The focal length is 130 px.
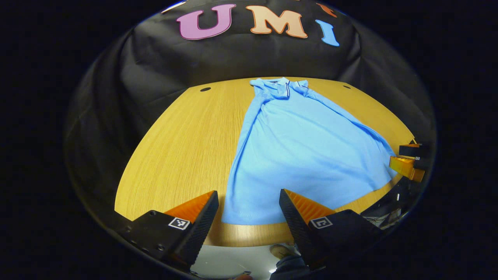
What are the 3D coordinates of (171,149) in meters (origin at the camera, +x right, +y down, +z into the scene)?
(-0.168, 0.017, 0.231)

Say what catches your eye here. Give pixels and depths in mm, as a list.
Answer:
- tabletop [183,155]: 217 mm

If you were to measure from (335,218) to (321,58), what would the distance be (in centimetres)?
86.5

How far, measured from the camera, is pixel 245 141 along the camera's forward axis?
0.227 meters

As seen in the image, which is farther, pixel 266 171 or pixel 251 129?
pixel 251 129

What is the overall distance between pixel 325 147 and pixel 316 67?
69.9 centimetres

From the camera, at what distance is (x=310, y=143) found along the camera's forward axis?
0.681 feet

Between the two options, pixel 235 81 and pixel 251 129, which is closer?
pixel 251 129

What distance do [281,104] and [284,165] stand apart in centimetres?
20.6

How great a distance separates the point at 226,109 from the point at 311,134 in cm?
23.3

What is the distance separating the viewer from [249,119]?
27.2cm

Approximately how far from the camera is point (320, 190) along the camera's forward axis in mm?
145

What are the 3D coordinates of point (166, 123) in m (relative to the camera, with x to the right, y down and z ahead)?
(-0.253, -0.068, 0.320)

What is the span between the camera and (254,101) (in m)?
0.326

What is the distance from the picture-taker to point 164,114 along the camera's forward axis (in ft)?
1.210

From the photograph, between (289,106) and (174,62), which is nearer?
(289,106)

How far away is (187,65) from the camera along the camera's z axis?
1.566 feet

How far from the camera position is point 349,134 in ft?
0.677
